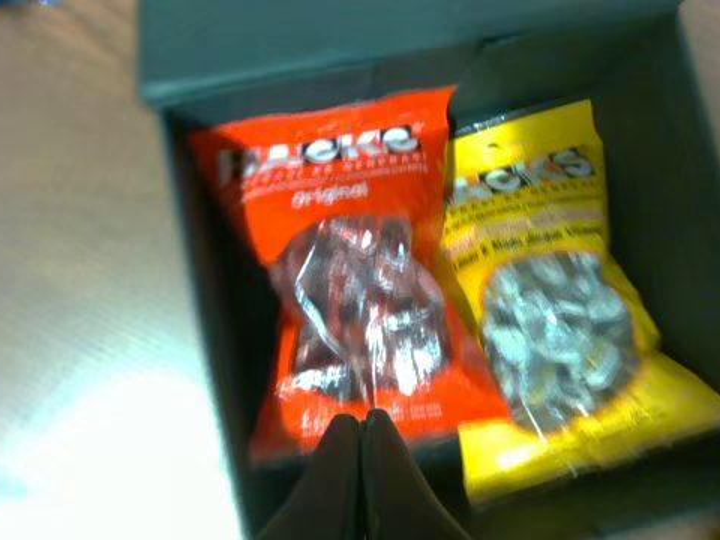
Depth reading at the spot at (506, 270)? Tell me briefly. Around 21.2 cm.
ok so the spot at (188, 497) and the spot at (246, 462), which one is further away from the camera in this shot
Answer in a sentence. The spot at (188, 497) is the more distant one.
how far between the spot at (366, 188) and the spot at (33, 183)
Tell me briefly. Around 16.7 cm.
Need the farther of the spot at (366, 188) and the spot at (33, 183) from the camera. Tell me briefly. The spot at (33, 183), by depth.
